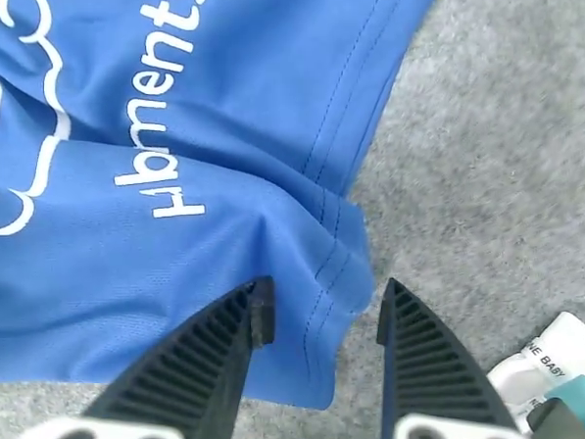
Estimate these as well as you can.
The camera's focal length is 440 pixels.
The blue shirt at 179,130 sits 16.1cm from the camera.
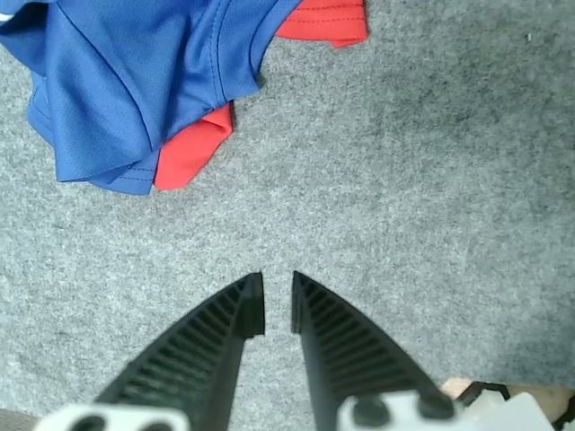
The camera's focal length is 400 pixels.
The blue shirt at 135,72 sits 20.2cm from the camera.
